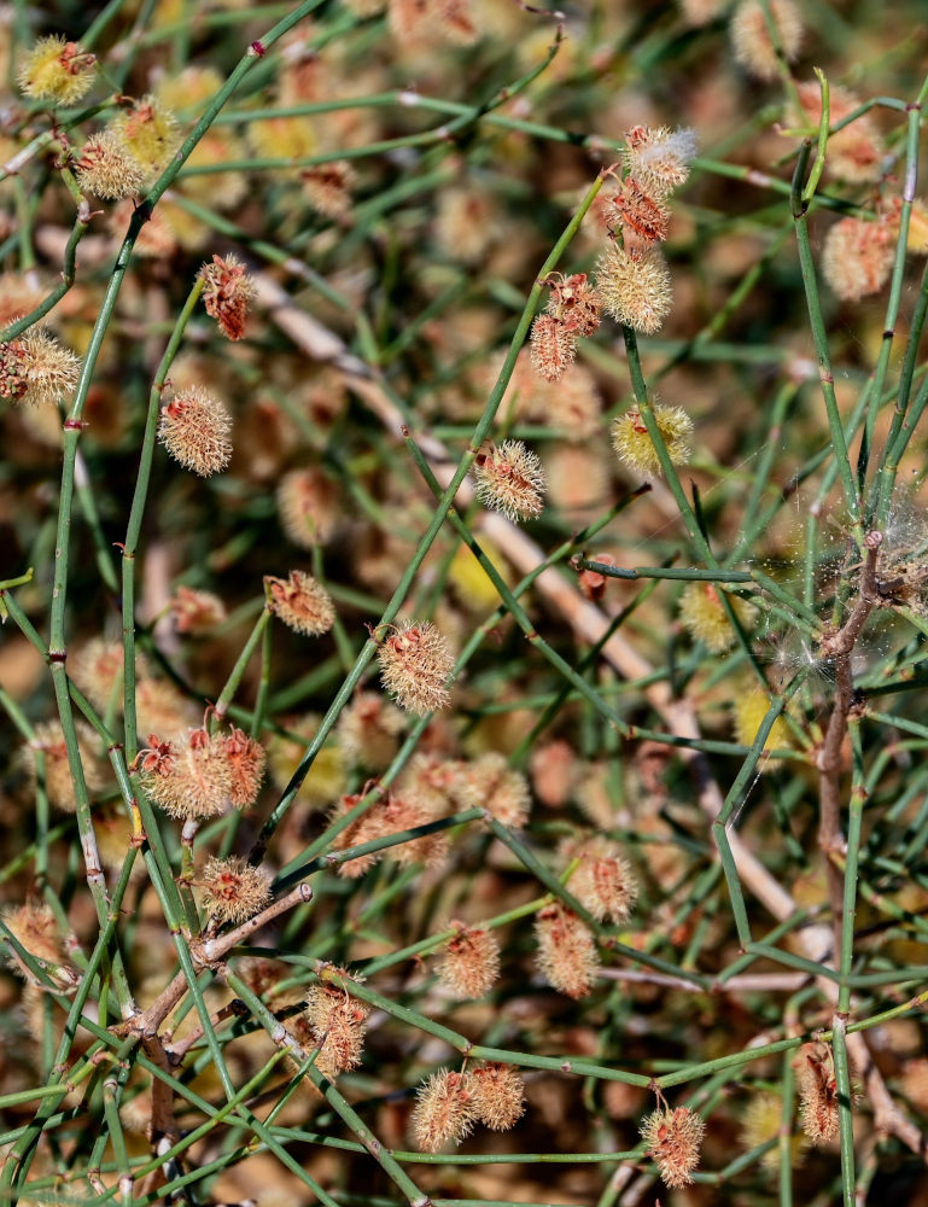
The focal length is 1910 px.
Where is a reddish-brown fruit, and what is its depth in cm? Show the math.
Position in the image: (565, 950)
Opposite edges: (550, 904), (581, 996)
Size in the image = √((581 - 550)² + (996 - 904)²) = 97 px
True size ≈ 1.6 cm
Depth = focal length · true size / size in the image = 1910 · 1.6 / 97 = 31.5 cm
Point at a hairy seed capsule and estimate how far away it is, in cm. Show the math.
Position in the image: (337, 1024)
Opposite edges: (326, 984), (349, 1070)
Size in the image = √((349 - 326)² + (1070 - 984)²) = 89 px
True size ≈ 1.3 cm
Depth = focal length · true size / size in the image = 1910 · 1.3 / 89 = 27.9 cm
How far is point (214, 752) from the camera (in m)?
0.289
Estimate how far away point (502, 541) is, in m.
0.407
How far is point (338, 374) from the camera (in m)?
0.416
